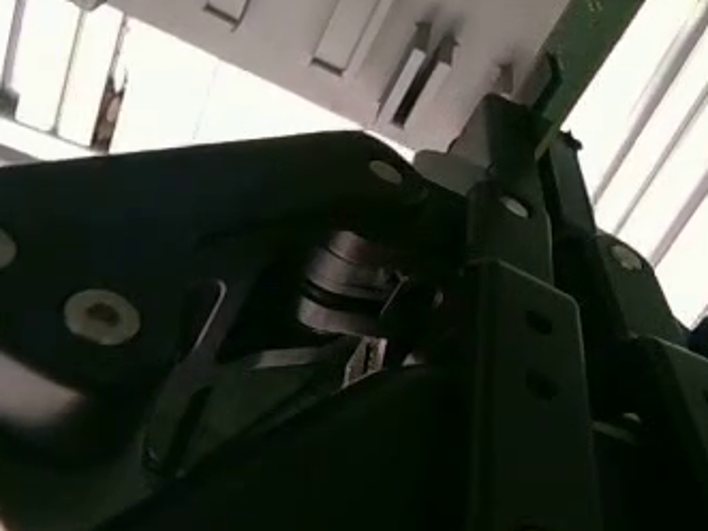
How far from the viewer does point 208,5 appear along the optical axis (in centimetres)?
31.1

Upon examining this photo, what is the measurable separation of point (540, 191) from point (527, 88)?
0.115ft

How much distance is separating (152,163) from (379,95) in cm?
23.9

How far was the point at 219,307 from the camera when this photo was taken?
0.334 ft

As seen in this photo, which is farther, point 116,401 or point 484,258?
point 484,258

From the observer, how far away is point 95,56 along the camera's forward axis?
347 millimetres

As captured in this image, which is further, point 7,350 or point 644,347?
point 644,347

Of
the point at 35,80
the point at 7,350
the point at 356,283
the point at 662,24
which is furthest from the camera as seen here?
the point at 35,80

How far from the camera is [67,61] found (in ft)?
1.149

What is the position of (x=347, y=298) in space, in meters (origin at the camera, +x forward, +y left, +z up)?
(0.116, 0.001, -0.004)

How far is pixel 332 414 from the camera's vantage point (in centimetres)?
8.2

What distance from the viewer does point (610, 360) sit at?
10.8cm

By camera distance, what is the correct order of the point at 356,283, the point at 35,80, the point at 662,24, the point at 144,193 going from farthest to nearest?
the point at 35,80, the point at 662,24, the point at 356,283, the point at 144,193

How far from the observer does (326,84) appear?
330mm

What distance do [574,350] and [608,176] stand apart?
10.66 inches

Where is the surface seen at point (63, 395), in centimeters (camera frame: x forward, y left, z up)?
(7.2, 2.3, -1.0)

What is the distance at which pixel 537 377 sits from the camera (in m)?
0.086

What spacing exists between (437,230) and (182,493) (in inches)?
2.42

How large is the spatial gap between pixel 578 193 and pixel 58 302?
96 mm

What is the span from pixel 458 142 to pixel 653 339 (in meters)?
0.064

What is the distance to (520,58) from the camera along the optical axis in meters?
0.313

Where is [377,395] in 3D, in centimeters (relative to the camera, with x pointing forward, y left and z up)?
(8.6, -0.3, -1.3)

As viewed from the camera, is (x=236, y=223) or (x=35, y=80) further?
(x=35, y=80)
